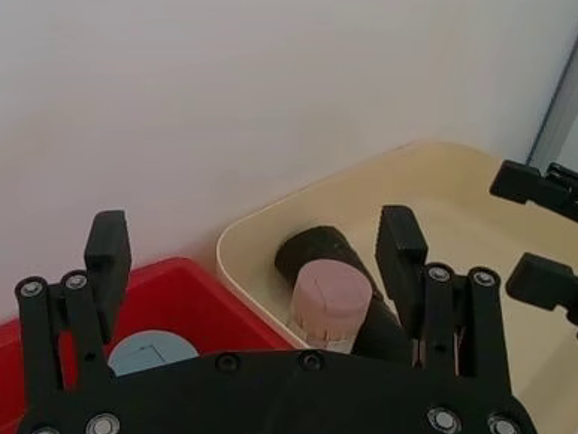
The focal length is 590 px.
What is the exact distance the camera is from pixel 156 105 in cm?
34.7

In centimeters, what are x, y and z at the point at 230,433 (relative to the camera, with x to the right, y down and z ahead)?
(-1.0, 3.6, 10.0)

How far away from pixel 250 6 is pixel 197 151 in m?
0.10

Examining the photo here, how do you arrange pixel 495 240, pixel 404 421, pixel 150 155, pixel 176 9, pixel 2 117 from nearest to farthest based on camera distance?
pixel 404 421 → pixel 2 117 → pixel 176 9 → pixel 150 155 → pixel 495 240

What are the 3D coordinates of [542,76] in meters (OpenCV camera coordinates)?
(0.329, -0.184, 0.782)

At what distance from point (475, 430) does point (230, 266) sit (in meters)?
0.34

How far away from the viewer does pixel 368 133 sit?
0.54m

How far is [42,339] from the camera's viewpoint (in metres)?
0.13

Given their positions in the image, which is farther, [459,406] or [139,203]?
[139,203]

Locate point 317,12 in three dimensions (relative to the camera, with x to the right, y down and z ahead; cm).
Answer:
(2.0, -14.4, 40.8)

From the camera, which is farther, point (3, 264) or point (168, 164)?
point (168, 164)

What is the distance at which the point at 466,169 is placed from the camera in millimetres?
629

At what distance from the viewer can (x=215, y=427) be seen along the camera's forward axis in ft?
0.33

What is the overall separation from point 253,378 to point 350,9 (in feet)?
1.23

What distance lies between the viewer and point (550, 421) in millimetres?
422

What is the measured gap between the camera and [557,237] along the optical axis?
595 mm

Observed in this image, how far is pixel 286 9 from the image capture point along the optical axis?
0.38 m

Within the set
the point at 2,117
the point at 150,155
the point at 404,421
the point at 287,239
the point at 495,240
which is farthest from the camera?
the point at 495,240

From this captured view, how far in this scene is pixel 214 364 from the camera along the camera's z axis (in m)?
0.11

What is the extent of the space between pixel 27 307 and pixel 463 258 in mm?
505

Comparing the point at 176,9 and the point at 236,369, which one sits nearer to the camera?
the point at 236,369

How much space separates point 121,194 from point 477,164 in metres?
0.40

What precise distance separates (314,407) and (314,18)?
35.1 centimetres
